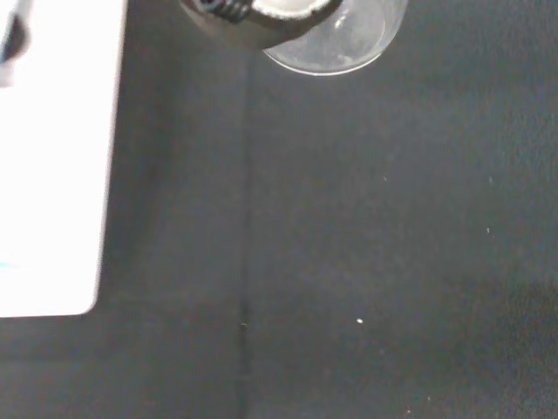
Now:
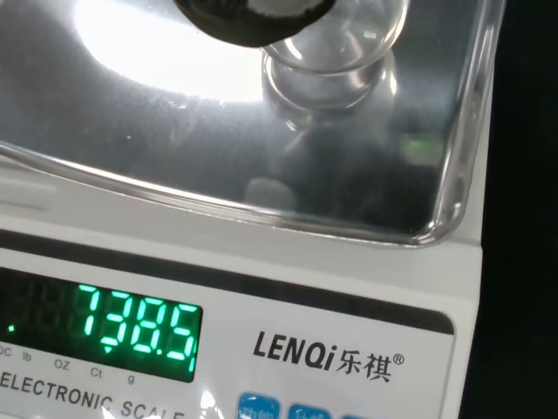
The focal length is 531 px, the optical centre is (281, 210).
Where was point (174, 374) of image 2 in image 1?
out of view
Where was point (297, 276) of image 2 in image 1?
out of view
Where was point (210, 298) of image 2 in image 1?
out of view
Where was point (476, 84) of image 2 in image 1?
out of view
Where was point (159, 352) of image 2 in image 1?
out of view
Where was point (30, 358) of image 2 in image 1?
out of view
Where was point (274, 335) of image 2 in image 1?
out of view
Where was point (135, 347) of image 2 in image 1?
out of view
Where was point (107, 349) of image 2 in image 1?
out of view
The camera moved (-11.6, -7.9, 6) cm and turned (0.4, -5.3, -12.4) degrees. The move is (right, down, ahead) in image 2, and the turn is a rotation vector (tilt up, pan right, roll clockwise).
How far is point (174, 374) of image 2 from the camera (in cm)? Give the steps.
Same point in image 1: out of view, so can't triangulate
Estimated depth ≈ 17.3 cm
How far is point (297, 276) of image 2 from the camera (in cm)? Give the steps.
Same point in image 1: out of view, so can't triangulate
Estimated depth ≈ 16.4 cm
